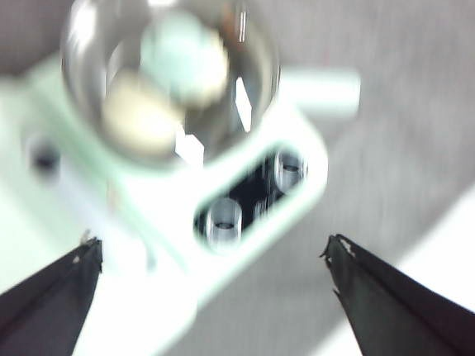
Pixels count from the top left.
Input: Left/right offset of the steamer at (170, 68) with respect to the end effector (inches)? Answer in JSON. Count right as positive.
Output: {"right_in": -1.2}
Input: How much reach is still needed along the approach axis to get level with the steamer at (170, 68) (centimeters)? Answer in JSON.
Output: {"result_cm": 13.7}
